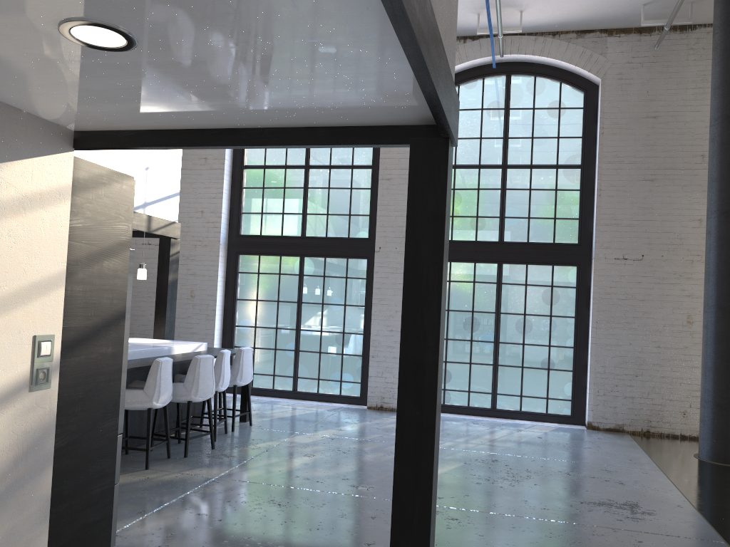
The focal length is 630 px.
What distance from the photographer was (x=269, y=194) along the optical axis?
32.8ft

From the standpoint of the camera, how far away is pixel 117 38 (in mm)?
1918

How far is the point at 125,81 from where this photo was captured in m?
2.32

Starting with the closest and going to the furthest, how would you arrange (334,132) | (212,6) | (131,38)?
(212,6)
(131,38)
(334,132)

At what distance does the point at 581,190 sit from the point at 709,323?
8.74ft

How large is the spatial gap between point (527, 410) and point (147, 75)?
306 inches

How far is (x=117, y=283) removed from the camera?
142 inches

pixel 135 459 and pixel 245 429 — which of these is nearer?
pixel 135 459

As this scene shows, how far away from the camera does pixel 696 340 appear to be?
8.16 meters

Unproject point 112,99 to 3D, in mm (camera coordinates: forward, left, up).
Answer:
(2543, 1014, 741)

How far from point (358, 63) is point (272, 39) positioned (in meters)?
0.29

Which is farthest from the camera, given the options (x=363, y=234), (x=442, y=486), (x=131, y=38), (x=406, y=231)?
(x=363, y=234)

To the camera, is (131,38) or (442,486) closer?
(131,38)

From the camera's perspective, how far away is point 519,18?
8429mm

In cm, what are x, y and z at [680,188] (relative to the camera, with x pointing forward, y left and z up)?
(829, -414, 124)

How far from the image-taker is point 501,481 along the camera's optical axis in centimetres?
561

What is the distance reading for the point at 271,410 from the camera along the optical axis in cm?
859

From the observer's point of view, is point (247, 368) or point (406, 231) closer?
point (406, 231)

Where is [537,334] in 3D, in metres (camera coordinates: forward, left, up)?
(8.94, -2.45, -0.72)

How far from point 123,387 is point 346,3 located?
2.83 m

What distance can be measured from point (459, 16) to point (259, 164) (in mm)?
3758

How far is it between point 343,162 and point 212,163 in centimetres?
207

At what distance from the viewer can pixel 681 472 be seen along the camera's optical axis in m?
6.30
